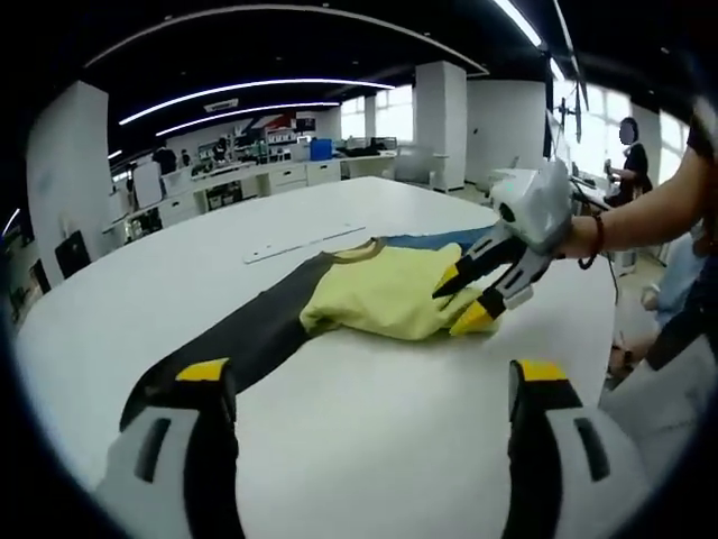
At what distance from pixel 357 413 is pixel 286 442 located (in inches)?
2.90

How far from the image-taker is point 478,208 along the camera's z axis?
0.726 m

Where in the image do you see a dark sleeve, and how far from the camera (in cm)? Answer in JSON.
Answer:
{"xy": [252, 334], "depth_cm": 27.2}

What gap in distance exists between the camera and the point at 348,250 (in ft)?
1.504

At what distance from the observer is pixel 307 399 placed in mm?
201

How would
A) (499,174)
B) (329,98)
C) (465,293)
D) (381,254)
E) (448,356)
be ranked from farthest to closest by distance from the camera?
(329,98) > (499,174) > (381,254) > (465,293) > (448,356)

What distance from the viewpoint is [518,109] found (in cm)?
327.0

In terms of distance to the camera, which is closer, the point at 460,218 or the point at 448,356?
the point at 448,356

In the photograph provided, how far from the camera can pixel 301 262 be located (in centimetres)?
43.6

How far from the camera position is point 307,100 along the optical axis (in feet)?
17.933

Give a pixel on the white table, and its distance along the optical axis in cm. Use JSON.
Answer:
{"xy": [370, 449], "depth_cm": 15.6}

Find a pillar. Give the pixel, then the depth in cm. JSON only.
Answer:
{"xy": [440, 124], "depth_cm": 371.2}

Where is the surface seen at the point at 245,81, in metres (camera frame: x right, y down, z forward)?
(-2.487, -3.613, 3.163)

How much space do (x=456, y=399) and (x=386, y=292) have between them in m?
0.155

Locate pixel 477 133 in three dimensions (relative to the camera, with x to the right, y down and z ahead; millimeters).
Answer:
(2363, -2857, 4254)

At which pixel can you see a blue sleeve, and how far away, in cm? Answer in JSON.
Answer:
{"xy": [440, 239], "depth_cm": 50.0}

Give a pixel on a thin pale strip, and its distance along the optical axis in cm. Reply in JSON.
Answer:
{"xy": [305, 241], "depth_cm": 51.3}

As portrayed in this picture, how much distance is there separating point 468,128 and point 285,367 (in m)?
5.700

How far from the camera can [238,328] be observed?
0.279 meters

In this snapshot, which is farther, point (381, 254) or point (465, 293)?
point (381, 254)

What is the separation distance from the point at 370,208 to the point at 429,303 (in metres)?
0.498

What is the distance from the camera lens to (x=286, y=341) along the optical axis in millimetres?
258

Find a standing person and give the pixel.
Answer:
[634,152]
